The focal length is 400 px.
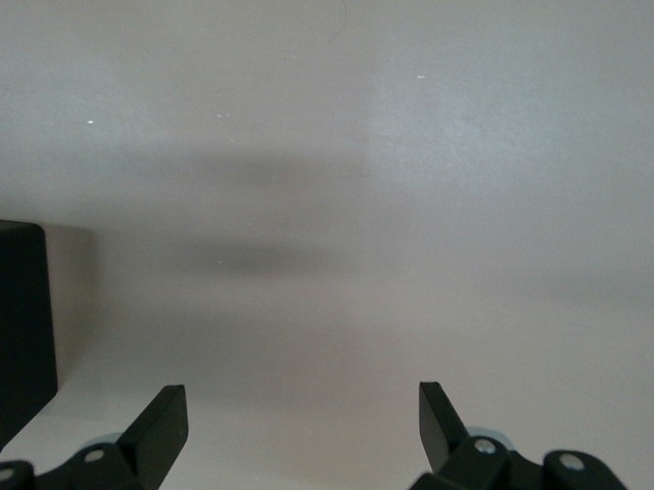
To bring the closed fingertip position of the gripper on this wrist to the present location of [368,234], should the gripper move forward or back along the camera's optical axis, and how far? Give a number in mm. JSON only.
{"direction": "forward", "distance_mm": 252}

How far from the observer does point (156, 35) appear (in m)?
0.385

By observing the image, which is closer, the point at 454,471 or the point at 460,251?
the point at 454,471

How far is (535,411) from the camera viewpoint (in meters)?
0.450

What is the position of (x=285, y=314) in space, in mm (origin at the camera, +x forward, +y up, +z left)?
(445, -77, 49)

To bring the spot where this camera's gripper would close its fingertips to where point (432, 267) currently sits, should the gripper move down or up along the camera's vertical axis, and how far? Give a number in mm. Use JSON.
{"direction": "up", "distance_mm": 37}

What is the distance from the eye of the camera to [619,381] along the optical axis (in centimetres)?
43.4

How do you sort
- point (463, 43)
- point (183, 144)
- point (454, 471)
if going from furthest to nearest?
point (183, 144) > point (463, 43) > point (454, 471)

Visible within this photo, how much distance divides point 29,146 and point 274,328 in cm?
33.0

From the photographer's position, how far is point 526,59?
366mm

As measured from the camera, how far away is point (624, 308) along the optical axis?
0.414m

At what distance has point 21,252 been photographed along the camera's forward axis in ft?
1.358

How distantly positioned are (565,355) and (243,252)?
0.371 metres

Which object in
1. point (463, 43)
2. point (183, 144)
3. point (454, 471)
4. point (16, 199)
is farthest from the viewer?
point (16, 199)

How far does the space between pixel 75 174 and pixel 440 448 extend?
45.7 centimetres

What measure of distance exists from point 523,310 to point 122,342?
1.514 feet

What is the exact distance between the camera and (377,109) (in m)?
0.386

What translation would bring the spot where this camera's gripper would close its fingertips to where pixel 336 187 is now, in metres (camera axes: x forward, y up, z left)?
(0.243, 0.121, -0.018)

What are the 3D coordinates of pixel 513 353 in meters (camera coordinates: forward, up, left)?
(0.435, -0.119, -0.204)

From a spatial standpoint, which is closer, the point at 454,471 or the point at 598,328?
the point at 454,471

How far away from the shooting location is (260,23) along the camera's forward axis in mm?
376

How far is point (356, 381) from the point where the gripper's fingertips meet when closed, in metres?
0.312

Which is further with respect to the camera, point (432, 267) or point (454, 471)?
point (432, 267)

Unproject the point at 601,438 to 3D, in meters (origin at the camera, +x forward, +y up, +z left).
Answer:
(0.451, -0.221, -0.313)

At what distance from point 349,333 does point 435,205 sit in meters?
0.168

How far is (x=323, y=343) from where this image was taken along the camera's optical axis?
1.475 ft

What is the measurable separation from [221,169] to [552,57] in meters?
0.337
